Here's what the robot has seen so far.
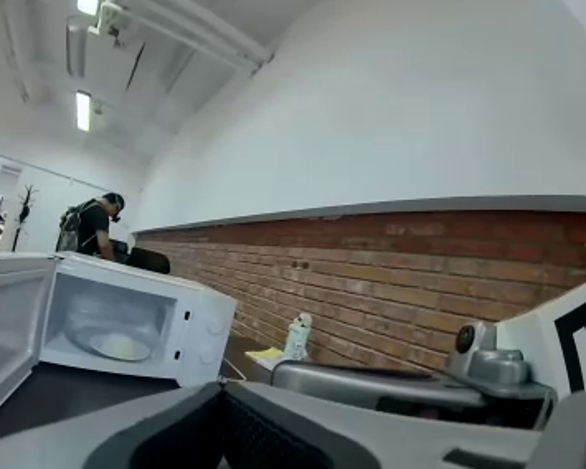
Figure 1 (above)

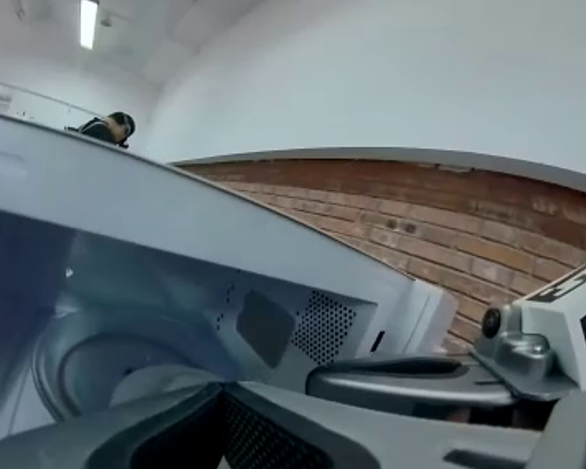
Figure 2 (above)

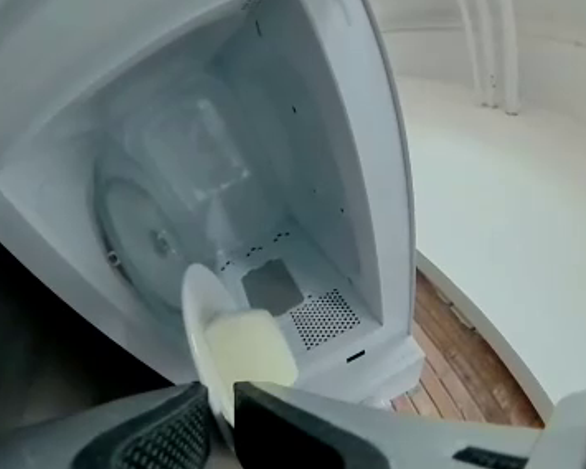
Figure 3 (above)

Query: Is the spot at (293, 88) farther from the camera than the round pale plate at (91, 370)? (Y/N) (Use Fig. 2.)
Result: Y.
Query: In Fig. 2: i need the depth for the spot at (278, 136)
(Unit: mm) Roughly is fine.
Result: 1267 mm.
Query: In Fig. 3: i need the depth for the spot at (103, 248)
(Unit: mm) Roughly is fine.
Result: 143 mm.
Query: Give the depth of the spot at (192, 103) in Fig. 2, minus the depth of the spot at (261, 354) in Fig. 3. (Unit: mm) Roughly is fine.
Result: 2186 mm.
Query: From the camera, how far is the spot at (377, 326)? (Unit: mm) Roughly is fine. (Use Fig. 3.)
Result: 256 mm.
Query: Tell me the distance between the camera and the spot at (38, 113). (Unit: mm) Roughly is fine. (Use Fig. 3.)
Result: 62 mm.
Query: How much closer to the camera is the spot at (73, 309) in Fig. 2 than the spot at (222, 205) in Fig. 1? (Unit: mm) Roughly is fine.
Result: 1441 mm.
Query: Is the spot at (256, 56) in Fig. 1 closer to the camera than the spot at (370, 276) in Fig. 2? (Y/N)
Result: N.
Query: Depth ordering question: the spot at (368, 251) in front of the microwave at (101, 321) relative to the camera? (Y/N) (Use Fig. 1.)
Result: N.
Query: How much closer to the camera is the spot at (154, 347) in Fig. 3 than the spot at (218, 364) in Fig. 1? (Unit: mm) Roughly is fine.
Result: 387 mm.
